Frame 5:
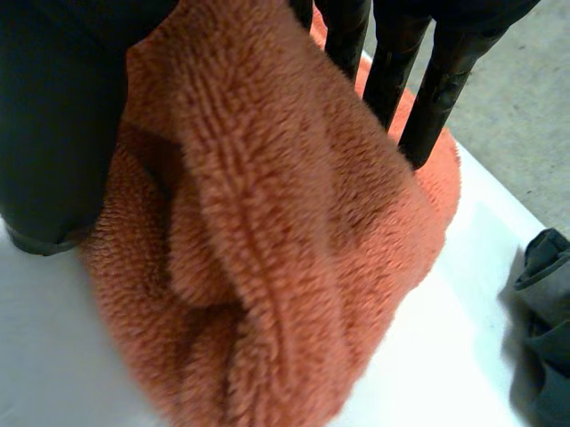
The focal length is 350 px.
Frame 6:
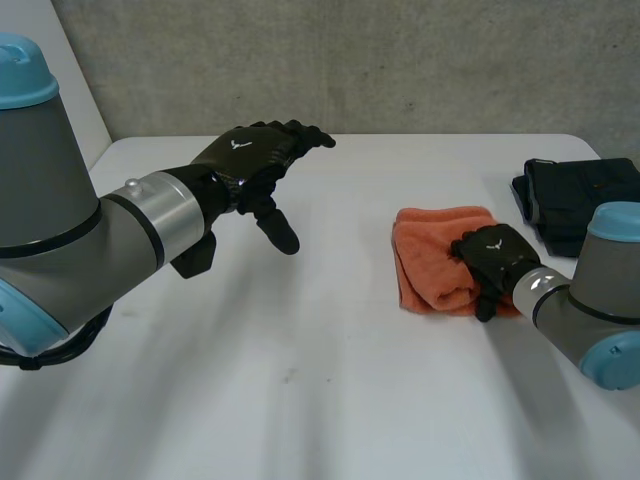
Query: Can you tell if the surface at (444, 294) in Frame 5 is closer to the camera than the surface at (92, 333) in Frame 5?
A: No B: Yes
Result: A
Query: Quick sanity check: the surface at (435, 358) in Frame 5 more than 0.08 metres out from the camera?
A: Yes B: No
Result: A
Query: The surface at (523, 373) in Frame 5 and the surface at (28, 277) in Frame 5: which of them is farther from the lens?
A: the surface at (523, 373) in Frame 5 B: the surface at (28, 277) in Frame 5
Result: A
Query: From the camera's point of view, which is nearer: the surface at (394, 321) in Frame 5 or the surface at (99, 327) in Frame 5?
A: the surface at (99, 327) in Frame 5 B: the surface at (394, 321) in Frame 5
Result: A
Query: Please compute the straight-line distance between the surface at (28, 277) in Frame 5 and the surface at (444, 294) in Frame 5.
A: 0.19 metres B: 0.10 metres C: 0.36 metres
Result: A
